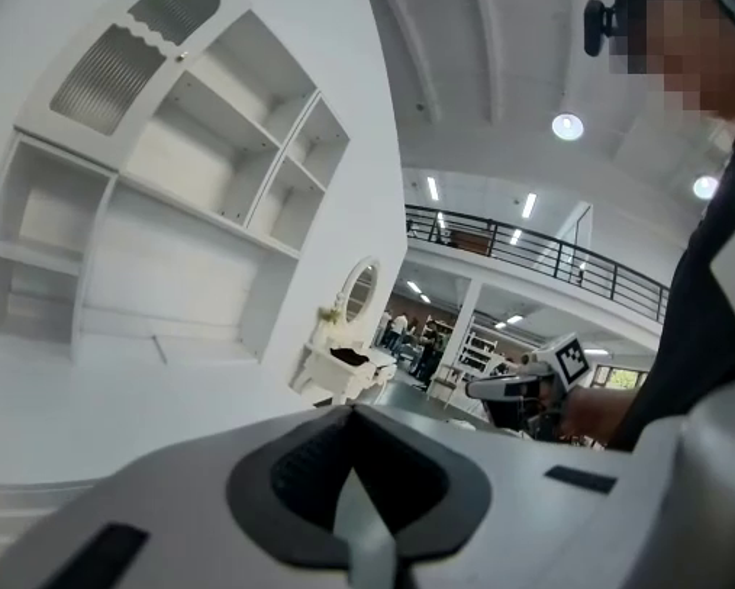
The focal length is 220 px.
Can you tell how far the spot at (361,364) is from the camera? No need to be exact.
152 cm

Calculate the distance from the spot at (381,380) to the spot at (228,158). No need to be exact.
190 cm

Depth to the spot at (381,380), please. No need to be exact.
188 cm

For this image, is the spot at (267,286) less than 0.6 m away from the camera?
no

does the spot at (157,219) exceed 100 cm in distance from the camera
no

